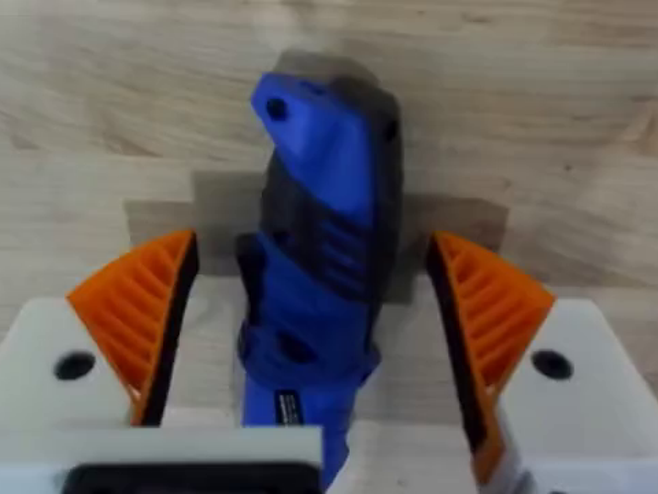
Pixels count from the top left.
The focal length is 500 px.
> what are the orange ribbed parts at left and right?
They're the fingers of the gripper.
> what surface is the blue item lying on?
light wood surface
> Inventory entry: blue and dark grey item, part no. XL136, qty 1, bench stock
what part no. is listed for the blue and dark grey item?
The listed part number is XL136.
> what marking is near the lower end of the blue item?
There's a small black label with white print on it.
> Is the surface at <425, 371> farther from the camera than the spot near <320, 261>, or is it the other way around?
The surface at <425, 371>.
